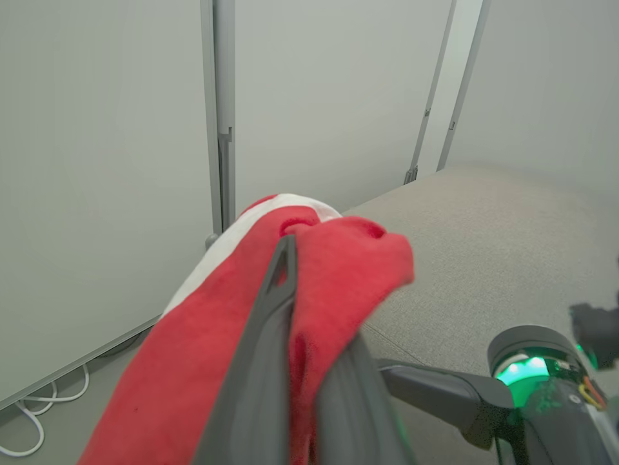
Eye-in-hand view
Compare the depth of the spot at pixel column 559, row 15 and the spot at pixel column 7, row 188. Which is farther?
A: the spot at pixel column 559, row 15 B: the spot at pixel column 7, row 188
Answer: A: the spot at pixel column 559, row 15
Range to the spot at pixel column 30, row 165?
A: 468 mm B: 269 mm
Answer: A: 468 mm
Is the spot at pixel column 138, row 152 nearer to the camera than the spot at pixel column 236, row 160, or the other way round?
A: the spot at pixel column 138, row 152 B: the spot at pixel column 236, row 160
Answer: A: the spot at pixel column 138, row 152
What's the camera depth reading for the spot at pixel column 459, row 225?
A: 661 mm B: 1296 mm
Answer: A: 661 mm
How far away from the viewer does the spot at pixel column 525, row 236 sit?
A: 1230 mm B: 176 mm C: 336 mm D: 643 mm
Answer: D: 643 mm
